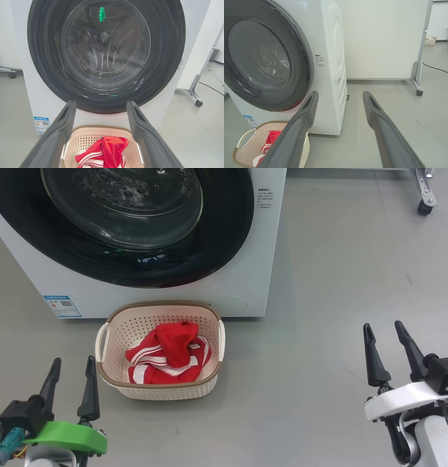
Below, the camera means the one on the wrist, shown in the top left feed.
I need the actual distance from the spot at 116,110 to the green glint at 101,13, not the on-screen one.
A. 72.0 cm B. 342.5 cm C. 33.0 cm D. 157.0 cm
C
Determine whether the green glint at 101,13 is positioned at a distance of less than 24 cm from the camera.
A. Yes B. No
B
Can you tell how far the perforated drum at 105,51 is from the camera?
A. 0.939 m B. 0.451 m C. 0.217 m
B
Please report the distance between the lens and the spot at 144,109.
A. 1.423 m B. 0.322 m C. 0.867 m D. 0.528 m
D
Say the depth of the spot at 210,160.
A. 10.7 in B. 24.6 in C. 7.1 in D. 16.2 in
B
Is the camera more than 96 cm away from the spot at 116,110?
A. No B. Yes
A
